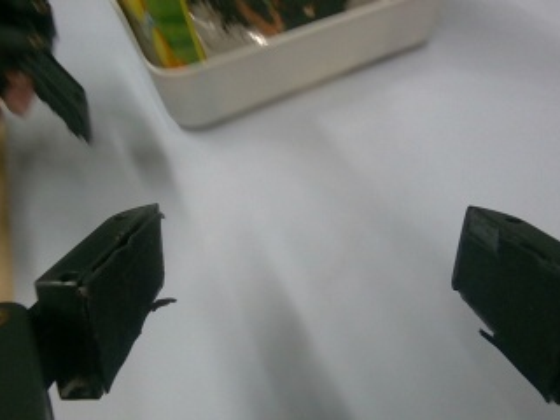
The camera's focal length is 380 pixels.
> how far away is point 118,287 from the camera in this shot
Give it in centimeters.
about 7.3 centimeters
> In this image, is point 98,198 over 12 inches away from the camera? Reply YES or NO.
NO
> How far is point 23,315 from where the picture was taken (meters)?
about 0.061 meters
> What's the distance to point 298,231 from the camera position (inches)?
about 8.0 inches
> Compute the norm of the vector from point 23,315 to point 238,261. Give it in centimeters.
about 13.5 centimeters
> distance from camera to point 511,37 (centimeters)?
about 29.7 centimeters
